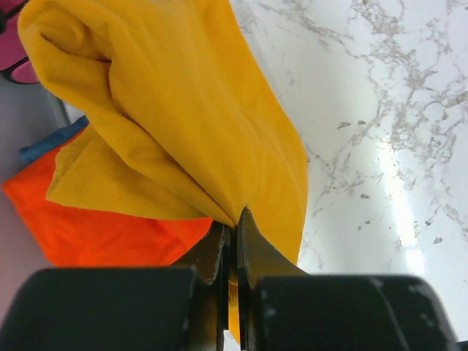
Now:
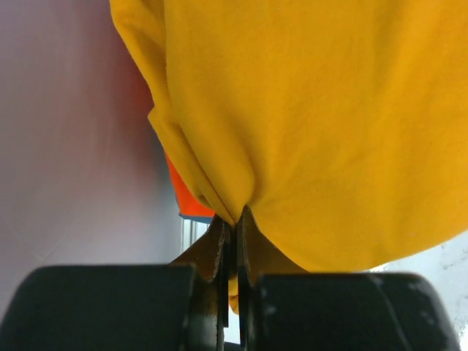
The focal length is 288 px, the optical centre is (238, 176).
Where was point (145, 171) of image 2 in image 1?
hidden
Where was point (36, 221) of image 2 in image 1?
out of view
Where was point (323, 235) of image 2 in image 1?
hidden
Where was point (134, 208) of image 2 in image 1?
hidden
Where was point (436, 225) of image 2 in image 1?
hidden
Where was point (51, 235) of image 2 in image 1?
out of view
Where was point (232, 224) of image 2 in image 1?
on the gripper
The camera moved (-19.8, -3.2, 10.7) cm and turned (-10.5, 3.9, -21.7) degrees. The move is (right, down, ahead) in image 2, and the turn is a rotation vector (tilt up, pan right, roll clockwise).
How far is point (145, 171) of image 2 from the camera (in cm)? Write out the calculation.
In image 1: hidden, so can't triangulate
Estimated depth ≈ 24.8 cm
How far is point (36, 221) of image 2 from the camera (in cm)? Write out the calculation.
In image 1: out of view, so can't triangulate
Estimated depth ≈ 13.8 cm
